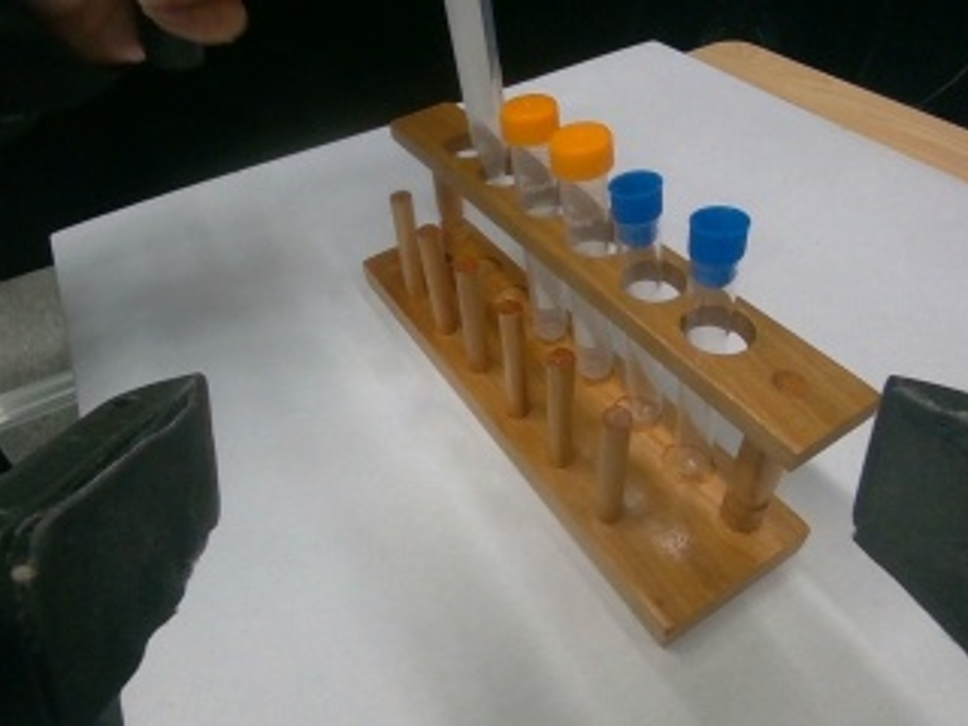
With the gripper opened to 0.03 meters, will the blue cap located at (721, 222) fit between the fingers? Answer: Yes
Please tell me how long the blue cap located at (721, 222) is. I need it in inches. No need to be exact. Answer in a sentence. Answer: At its longest, the blue cap located at (721, 222) measures roughly 1 inch.
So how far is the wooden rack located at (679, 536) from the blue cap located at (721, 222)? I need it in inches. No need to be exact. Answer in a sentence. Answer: distance from the wooden rack located at (679, 536) to the blue cap located at (721, 222) is roughly 4 inches
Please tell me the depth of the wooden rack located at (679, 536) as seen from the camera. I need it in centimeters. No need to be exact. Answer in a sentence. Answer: From the lens, the wooden rack located at (679, 536) is about 23 centimeters away.
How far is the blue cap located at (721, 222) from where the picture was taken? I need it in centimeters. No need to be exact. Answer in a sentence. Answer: The blue cap located at (721, 222) sits 18 centimeters from the camera.
